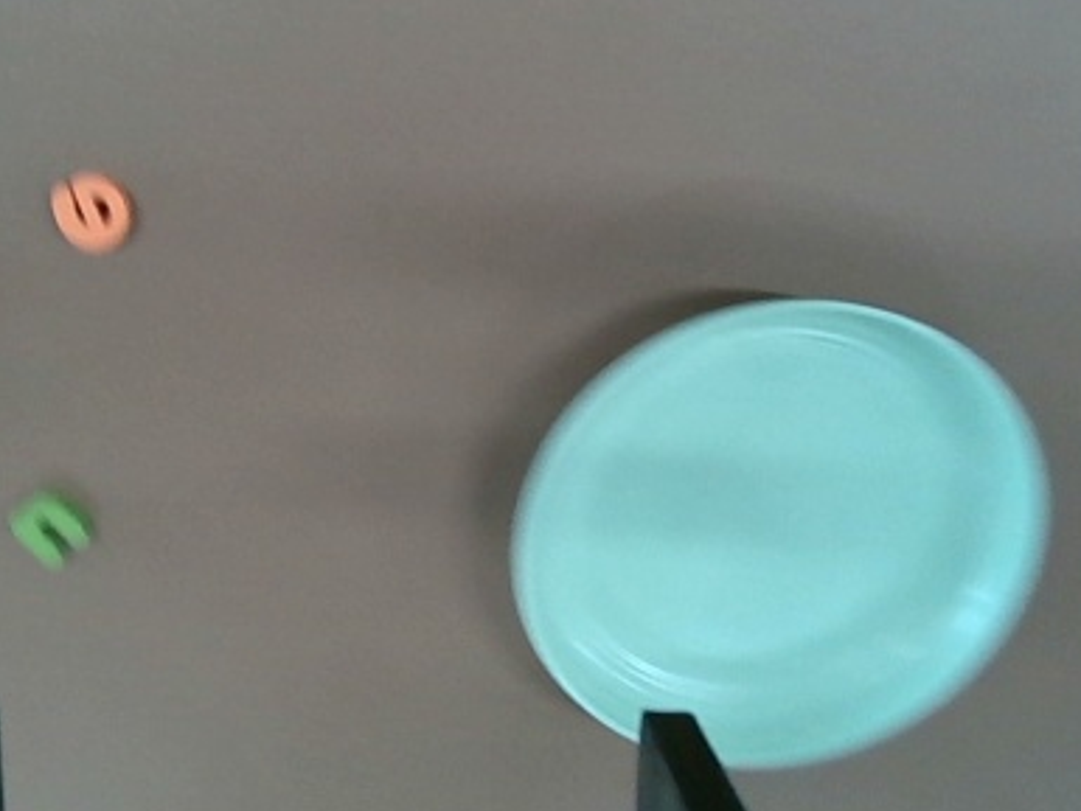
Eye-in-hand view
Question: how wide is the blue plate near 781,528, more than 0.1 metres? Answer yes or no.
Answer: Yes.

